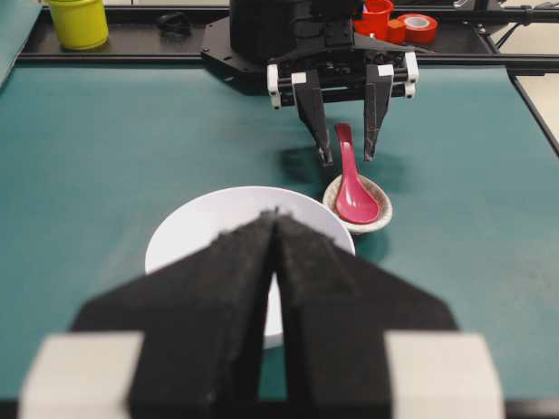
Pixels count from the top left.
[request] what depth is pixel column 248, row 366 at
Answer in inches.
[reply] Roughly 3.4 inches.
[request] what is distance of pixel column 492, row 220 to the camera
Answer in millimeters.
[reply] Roughly 510 millimeters.
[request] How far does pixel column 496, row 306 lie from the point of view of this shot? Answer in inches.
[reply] Roughly 17.3 inches.
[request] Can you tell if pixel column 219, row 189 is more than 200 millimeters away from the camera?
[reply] Yep.
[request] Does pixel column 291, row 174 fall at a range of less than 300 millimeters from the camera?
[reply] Nope.
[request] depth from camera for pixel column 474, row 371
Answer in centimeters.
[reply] Roughly 5.8 centimeters.
